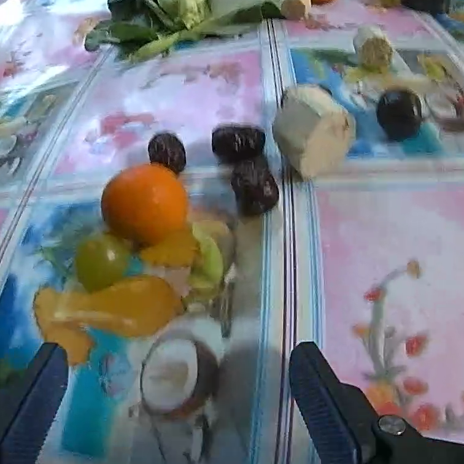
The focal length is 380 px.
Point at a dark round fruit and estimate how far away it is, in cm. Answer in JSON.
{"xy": [166, 151], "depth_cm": 16.9}
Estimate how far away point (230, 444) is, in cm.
10.6
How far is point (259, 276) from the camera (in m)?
0.136
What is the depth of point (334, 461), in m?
0.072
